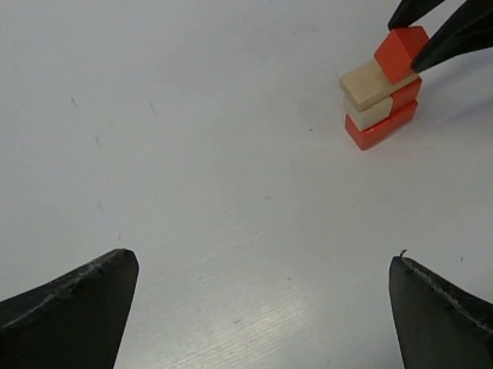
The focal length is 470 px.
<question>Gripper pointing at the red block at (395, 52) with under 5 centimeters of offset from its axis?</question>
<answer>no</answer>
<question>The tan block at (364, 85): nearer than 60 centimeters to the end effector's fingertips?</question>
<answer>yes</answer>
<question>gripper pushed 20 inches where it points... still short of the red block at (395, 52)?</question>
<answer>no</answer>
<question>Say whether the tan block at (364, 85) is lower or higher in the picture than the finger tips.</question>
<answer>higher</answer>
